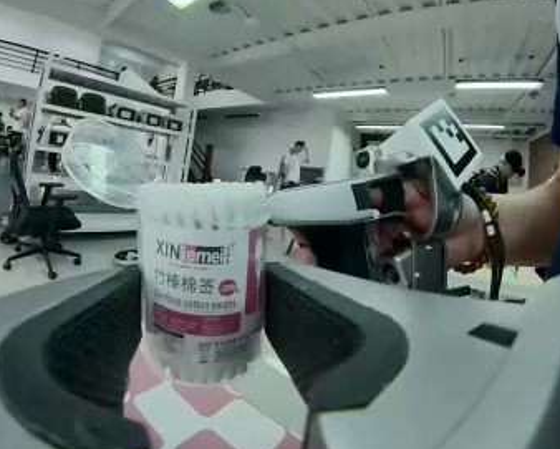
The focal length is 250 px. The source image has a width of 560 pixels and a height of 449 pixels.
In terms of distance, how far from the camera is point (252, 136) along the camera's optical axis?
19.944 feet

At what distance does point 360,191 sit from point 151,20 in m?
3.664

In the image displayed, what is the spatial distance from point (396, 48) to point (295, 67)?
1.665 meters

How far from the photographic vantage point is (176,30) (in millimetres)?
2527

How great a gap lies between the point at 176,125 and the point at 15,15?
6.831 metres

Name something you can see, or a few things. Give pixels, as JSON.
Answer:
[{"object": "cotton swab container", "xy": [204, 267]}]

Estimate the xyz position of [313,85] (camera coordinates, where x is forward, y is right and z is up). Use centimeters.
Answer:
(457.8, 80.4, 268.4)

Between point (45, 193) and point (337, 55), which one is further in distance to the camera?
point (337, 55)

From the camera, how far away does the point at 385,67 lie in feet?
11.414

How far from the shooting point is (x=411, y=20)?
81.64 inches

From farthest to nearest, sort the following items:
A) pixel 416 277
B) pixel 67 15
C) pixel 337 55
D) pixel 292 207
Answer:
pixel 337 55 > pixel 67 15 > pixel 416 277 > pixel 292 207

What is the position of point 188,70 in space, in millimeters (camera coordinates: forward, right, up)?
(3198, -1350, 2377)

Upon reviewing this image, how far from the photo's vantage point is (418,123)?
187 millimetres

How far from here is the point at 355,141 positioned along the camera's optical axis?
682.4cm

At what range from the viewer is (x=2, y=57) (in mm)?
3018

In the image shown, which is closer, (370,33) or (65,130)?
(65,130)

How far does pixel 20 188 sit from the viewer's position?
121.6 centimetres

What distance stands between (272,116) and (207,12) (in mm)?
3852
